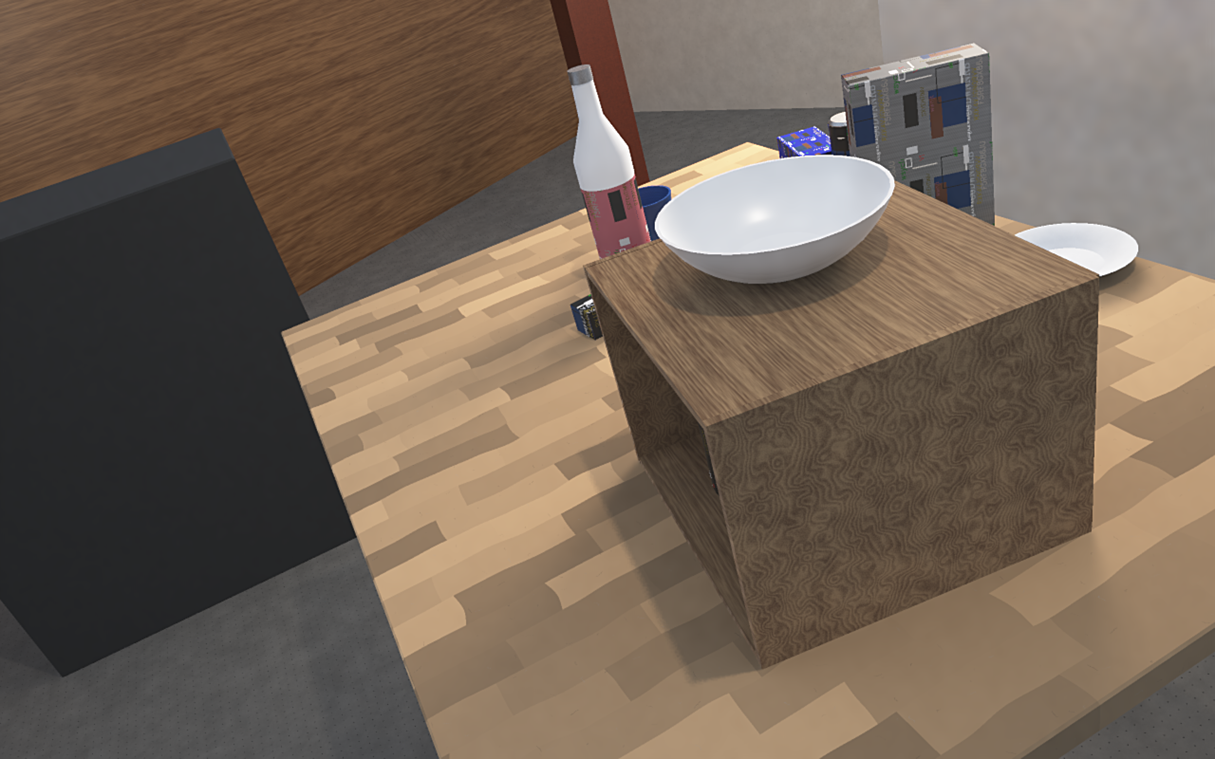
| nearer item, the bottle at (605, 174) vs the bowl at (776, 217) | the bowl |
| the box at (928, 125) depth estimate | 1.10 m |
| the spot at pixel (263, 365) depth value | 2.07 m |
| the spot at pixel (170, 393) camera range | 2.00 m |
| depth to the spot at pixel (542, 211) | 4.10 m |
